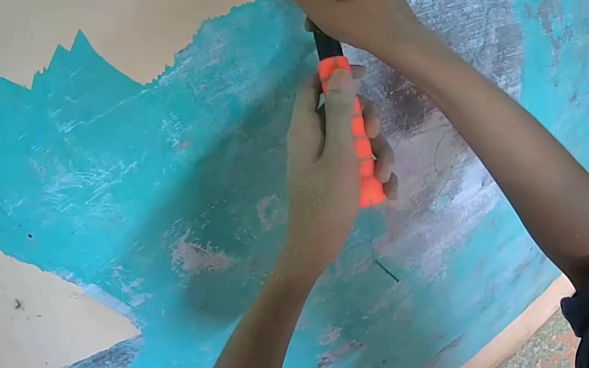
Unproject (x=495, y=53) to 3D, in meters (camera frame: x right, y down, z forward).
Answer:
(0.299, -0.214, 0.442)

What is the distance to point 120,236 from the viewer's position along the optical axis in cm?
35.3

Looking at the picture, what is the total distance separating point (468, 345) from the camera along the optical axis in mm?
1099

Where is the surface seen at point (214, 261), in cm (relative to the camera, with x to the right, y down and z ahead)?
(-10.7, 9.7, 42.9)

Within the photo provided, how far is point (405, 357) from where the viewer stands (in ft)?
2.769

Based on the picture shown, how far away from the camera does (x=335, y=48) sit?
241 millimetres

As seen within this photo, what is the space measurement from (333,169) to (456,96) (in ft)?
0.303

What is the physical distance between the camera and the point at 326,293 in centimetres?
56.0

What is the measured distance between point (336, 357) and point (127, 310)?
0.474 m

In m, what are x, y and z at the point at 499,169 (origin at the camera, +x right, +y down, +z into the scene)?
(0.150, -0.013, 0.222)

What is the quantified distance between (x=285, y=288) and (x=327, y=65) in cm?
16.5

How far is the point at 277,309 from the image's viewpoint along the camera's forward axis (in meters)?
0.247

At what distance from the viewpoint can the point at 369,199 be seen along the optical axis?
0.785ft

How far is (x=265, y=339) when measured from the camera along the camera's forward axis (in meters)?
0.258

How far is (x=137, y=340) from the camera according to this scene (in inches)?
17.10
